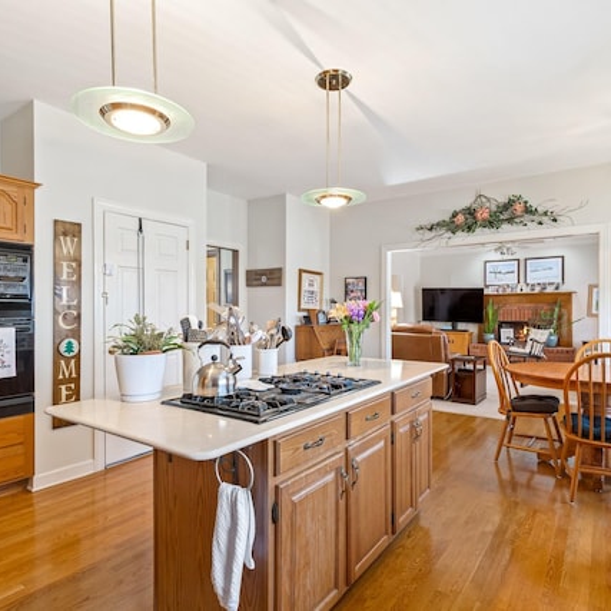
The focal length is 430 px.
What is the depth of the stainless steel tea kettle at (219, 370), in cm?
171.6
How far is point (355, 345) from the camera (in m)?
2.662
